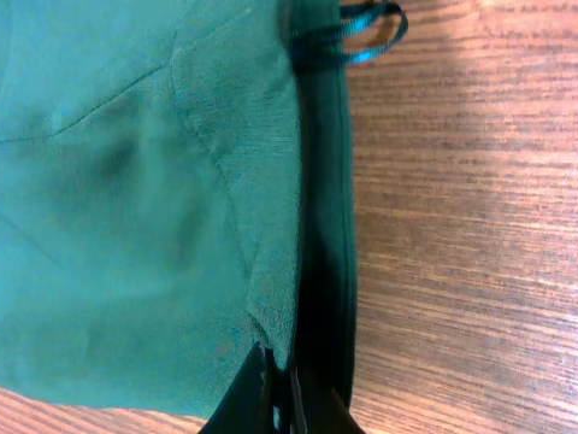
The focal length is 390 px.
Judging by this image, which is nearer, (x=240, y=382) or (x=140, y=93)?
(x=240, y=382)

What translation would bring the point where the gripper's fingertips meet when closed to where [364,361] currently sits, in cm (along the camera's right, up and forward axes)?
(2.5, -1.4, 3.6)

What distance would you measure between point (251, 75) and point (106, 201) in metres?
0.08

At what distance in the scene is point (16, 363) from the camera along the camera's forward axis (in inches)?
8.14

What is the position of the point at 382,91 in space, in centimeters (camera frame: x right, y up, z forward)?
(2.6, 3.6, 11.0)

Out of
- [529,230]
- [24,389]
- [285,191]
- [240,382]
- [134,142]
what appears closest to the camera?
[240,382]

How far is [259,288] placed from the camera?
0.415ft

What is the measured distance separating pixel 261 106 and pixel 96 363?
0.14 m

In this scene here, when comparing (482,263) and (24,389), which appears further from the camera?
(24,389)

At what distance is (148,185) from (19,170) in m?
0.07

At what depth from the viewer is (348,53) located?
0.11 m

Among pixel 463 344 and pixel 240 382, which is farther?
pixel 463 344

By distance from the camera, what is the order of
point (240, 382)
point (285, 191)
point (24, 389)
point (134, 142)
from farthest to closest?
point (24, 389)
point (134, 142)
point (285, 191)
point (240, 382)

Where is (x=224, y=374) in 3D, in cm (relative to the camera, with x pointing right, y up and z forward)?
(-2.4, -5.8, 14.3)

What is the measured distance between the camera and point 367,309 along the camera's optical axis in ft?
0.41

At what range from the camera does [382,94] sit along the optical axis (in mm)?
111

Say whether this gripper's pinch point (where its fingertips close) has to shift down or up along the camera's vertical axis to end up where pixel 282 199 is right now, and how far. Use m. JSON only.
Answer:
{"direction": "up", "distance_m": 0.040}

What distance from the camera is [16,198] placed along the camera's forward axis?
0.18 m

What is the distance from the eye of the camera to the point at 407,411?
0.419 feet

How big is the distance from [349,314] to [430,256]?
0.101 ft

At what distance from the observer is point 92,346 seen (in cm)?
17.7

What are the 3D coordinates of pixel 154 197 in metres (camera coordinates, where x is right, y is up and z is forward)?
(-0.050, 0.008, 0.147)

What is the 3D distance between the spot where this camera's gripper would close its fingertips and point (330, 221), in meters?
0.04

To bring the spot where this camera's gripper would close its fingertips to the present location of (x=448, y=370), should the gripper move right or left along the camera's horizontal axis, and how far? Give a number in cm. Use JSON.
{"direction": "right", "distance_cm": 4.9}

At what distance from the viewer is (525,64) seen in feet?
0.31

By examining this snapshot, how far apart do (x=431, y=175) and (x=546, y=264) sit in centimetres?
3.7
